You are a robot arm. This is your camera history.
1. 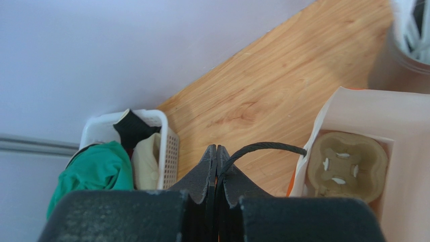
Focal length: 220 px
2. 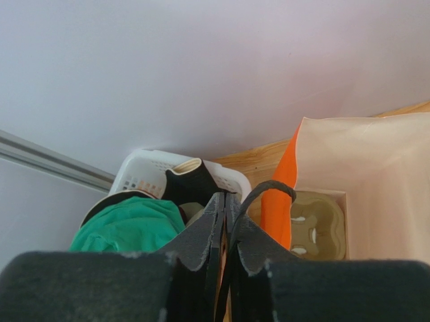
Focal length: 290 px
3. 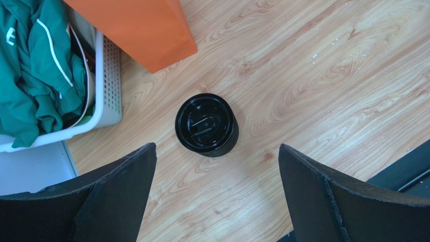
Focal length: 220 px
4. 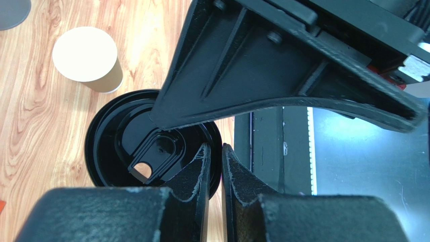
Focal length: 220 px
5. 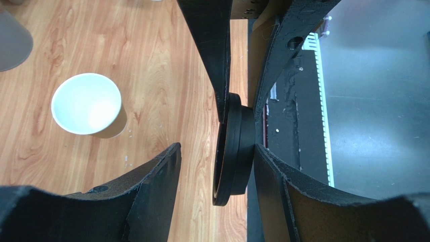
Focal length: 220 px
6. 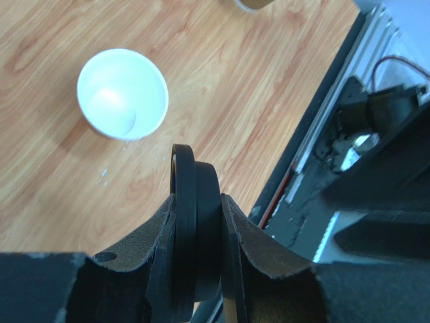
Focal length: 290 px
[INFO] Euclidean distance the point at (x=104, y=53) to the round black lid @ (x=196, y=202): 21.5cm.
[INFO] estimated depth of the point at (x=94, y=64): 27.3cm.
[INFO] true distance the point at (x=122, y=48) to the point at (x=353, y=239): 34.2cm.
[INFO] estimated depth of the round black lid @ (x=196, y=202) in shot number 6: 12.1cm.
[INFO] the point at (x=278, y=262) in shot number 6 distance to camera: 6.7cm.
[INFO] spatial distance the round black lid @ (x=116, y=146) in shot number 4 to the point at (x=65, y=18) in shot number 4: 41.2cm.
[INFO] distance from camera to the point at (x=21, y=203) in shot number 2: 48.2cm.
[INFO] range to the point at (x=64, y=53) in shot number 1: 36.9cm.
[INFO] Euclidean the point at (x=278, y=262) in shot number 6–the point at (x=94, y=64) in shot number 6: 27.0cm.
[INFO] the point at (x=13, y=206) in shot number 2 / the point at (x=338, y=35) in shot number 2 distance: 52.5cm.
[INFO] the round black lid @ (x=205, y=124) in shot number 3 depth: 33.9cm.
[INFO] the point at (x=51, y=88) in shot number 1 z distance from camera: 42.3cm.
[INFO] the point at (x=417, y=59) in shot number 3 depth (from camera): 35.1cm.
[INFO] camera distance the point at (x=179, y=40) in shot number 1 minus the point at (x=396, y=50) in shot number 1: 17.5cm.
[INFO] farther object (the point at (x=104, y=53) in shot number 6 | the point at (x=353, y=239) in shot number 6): The point at (x=104, y=53) in shot number 6.
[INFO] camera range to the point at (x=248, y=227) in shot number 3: 36.1cm.
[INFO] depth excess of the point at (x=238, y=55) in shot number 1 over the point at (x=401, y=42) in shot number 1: 27.1cm.
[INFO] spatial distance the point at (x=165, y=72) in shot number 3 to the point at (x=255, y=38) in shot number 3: 19.7cm.
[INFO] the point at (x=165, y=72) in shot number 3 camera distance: 46.1cm.
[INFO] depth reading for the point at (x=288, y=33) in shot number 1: 48.5cm.
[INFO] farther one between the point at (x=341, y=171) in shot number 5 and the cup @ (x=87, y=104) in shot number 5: The point at (x=341, y=171) in shot number 5.
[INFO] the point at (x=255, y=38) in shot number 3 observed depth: 42.7cm.
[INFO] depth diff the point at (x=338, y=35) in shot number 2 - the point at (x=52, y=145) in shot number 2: -19.5cm.
